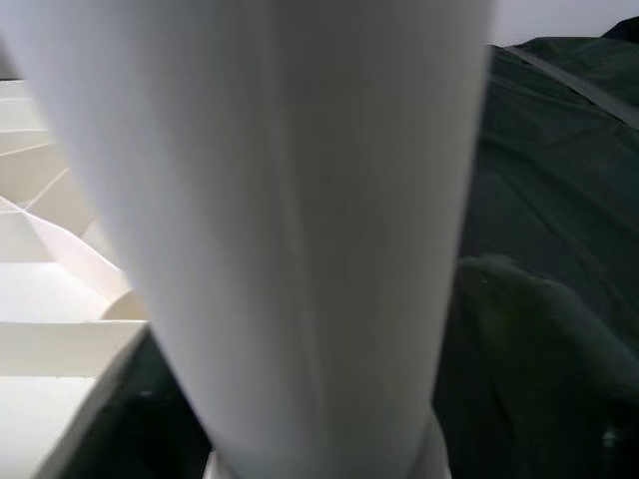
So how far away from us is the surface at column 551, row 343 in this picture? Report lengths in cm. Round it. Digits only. 6
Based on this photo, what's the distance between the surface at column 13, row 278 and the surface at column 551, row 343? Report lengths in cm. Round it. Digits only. 23
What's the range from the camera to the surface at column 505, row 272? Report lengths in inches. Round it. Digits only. 3
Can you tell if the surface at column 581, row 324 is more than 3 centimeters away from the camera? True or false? true
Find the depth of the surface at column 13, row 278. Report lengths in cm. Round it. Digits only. 20
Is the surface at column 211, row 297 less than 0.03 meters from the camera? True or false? false
